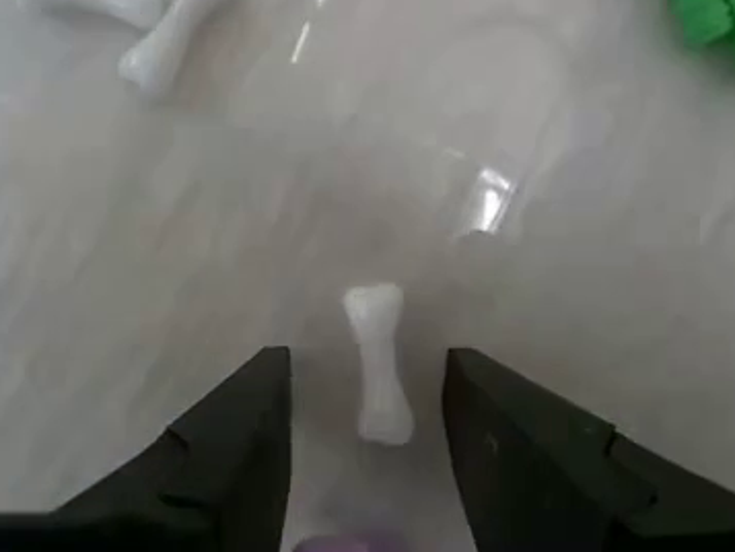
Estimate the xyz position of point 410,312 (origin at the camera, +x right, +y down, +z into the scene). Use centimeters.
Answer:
(0.6, 0.6, 10.6)

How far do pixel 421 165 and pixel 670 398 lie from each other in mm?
53

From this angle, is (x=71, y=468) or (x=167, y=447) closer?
(x=167, y=447)

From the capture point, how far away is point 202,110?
104 millimetres

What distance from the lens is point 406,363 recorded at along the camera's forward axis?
107 mm

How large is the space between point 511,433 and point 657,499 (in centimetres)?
2.0

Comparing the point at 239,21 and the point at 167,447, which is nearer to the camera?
the point at 167,447

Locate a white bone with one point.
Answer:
(371, 367)

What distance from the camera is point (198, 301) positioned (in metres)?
0.105

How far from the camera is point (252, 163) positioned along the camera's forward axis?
10.5 cm

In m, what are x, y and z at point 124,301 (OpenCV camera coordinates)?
(-0.039, 0.004, 0.104)

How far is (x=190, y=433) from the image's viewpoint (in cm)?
7.3

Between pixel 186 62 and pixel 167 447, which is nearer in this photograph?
pixel 167 447

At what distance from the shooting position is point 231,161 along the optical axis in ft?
0.343

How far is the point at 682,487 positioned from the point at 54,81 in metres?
0.102

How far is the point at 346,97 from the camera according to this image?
0.105 meters

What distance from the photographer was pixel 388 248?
10.6 centimetres

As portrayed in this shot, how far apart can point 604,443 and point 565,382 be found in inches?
1.29
